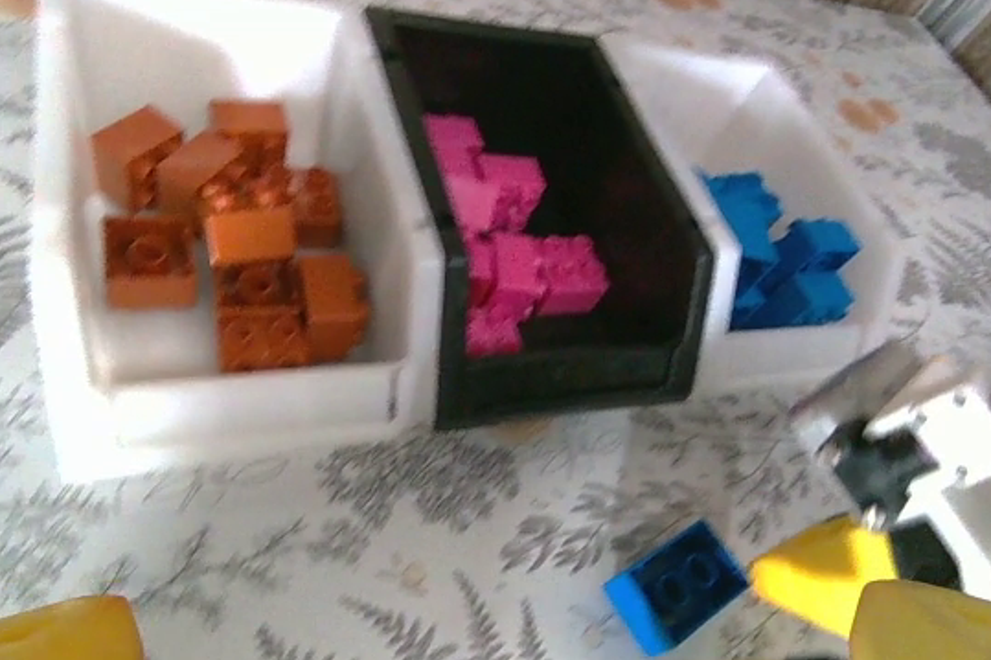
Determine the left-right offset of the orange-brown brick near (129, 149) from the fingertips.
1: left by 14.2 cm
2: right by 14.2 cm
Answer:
1
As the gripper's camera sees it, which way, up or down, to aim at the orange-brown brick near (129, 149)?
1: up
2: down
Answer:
1
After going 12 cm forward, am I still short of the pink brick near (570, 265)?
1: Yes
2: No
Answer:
1
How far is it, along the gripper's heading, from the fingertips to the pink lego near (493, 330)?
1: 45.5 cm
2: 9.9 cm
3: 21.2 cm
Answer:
3
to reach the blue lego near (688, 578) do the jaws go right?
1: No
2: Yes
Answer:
2
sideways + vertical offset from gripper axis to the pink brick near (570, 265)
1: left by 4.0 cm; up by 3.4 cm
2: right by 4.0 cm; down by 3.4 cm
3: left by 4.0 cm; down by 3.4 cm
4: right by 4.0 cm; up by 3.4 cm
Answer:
2
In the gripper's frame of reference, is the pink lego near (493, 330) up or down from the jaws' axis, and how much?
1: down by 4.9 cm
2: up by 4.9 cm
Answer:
1
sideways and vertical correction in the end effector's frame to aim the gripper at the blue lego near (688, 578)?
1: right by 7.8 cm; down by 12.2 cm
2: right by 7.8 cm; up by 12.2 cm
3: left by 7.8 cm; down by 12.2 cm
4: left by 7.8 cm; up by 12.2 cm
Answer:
1
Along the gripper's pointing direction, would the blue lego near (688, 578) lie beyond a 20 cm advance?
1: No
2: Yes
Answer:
1
